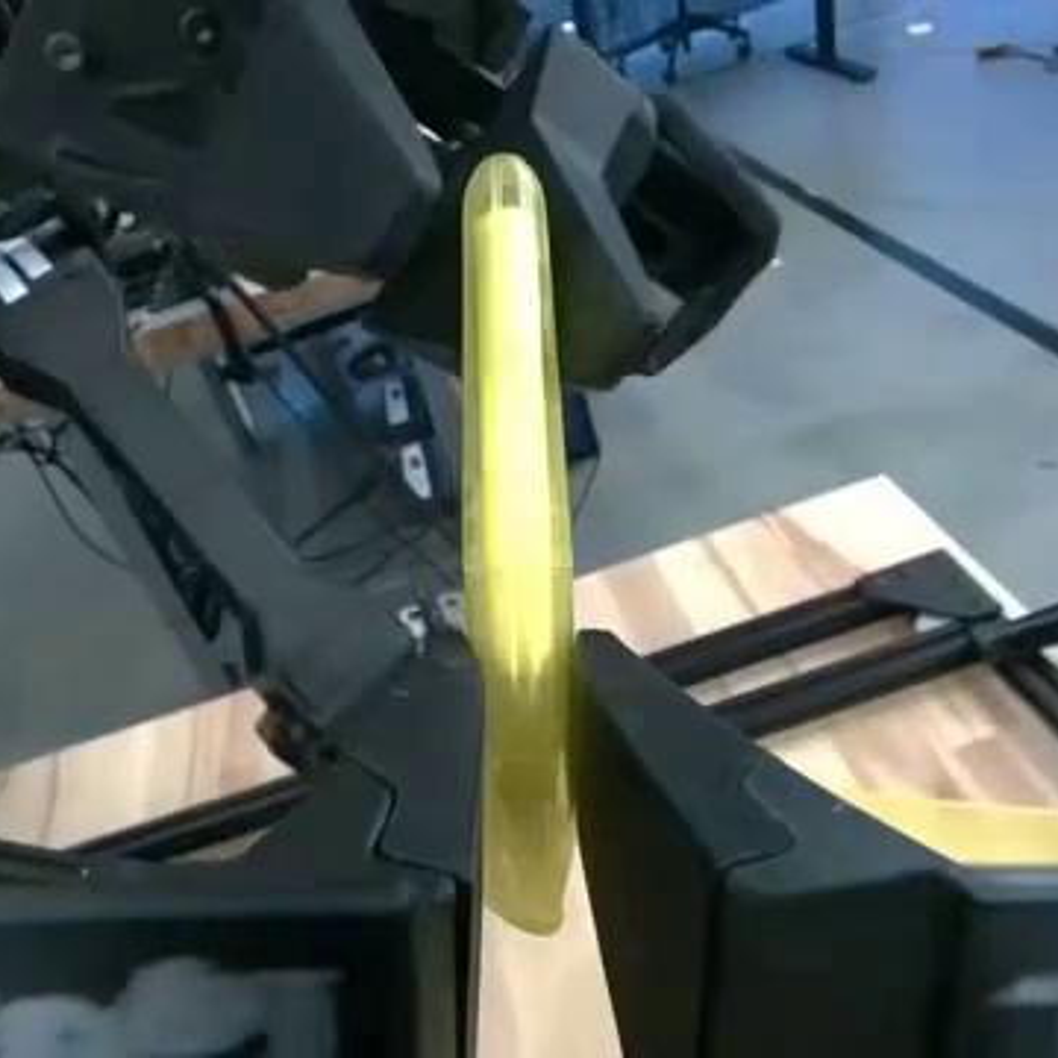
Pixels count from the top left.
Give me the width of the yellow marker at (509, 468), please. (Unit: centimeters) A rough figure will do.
About 1 cm.
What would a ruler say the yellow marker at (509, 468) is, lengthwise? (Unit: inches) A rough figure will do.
Looks like 3 in.
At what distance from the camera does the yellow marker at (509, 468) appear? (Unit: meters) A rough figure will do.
Around 0.10 m.
